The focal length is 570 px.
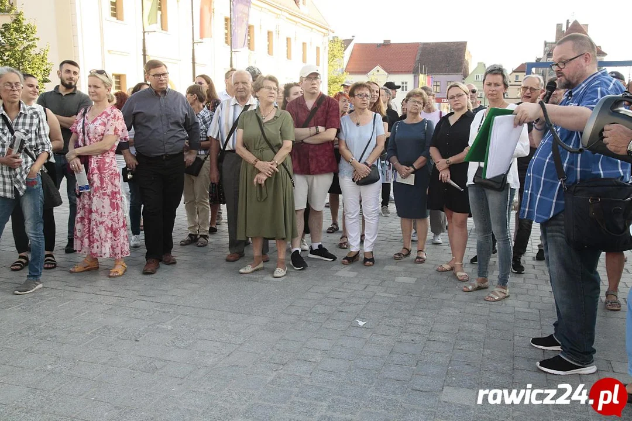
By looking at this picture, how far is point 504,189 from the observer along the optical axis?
17.6ft

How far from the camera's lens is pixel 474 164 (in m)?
5.44

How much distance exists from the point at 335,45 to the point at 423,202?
55.4m

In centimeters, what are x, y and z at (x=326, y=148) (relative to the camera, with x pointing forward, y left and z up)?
(664, -13, 72)

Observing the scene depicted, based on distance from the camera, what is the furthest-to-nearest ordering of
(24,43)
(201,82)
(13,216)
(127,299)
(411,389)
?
1. (24,43)
2. (201,82)
3. (13,216)
4. (127,299)
5. (411,389)

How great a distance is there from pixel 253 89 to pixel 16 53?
13750mm

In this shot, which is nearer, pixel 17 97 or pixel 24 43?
pixel 17 97

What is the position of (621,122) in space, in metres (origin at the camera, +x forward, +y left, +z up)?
(3.09, -1.65, 0.48)

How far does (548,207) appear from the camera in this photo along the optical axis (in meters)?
3.82

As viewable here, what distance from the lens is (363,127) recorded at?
6.67 m

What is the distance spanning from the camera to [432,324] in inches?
186

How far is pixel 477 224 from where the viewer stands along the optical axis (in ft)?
18.4

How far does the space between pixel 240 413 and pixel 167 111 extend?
409 cm

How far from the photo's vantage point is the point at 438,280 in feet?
19.9

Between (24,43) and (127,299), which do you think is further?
(24,43)

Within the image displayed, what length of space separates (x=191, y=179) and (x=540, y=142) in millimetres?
5113

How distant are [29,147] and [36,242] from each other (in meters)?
0.96

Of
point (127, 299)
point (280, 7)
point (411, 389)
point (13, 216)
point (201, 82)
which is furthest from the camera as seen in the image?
point (280, 7)

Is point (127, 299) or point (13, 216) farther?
point (13, 216)

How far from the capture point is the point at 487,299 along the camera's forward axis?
211 inches

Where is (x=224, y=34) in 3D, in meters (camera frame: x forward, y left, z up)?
(34.84, 5.58, 10.75)

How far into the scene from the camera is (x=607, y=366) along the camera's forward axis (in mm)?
3947

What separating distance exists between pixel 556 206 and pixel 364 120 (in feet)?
10.7
